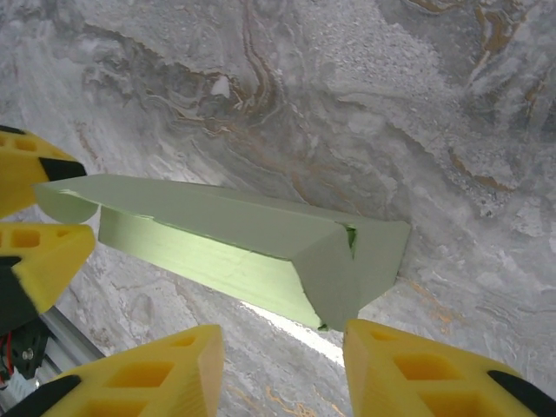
How far does the point at (85, 97) lie from the point of view of this shot? A rough figure will do. Say it as you would aloud.
forty centimetres
Tell me which of the point at (202, 138) and the point at (299, 389) sits nearer to the lens.
the point at (299, 389)
Tell me how far it is between the point at (236, 64) and the point at (85, 97). A rough figure will do. Say it as you would aloud.
twenty-three centimetres
Of the point at (304, 261) and the point at (236, 64), which lies nearer to the camera?
the point at (304, 261)
Kindly provide the distance between the point at (202, 138) and the point at (245, 281). A rough figure will do. Say it as you would aloud.
twenty centimetres
